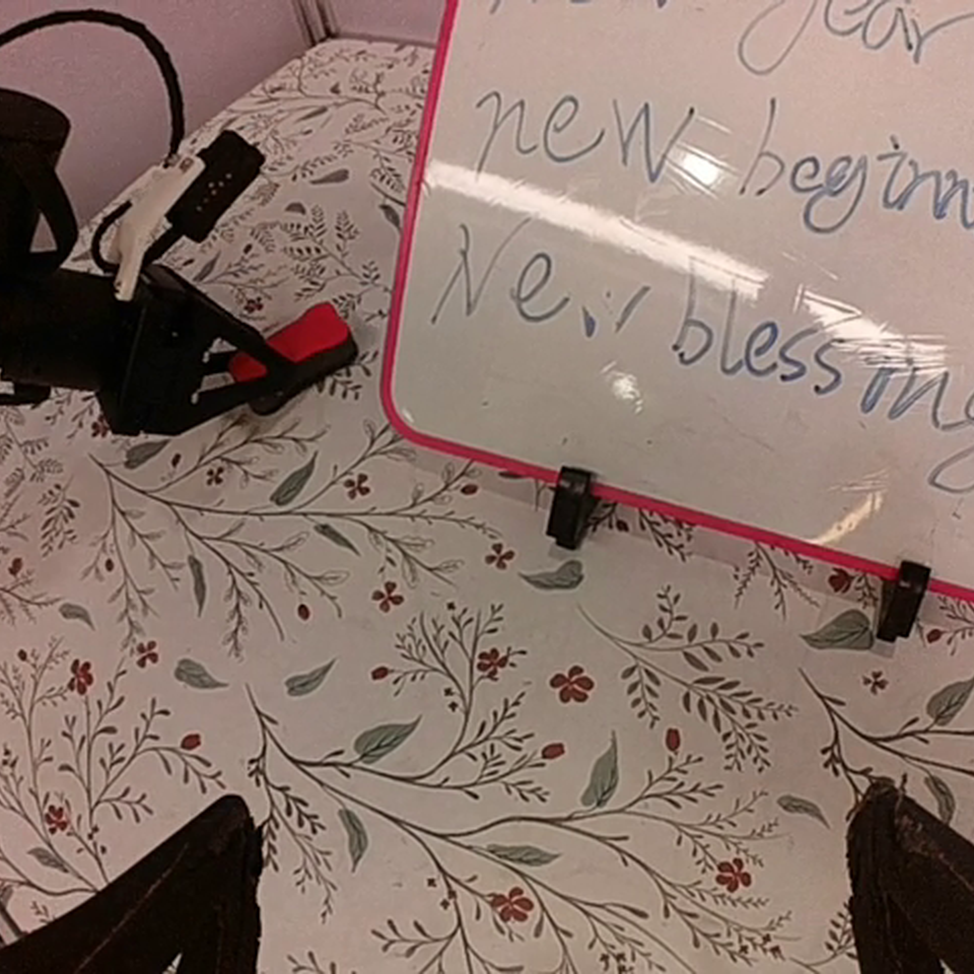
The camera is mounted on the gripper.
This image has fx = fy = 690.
Should someone who says the red eraser appears left of the gripper in the wrist camera view be corrected?
[a] yes
[b] no

[b] no

In the camera image, which side of the red eraser, right or left, is the one farther from the gripper?
[a] left
[b] right

[a] left

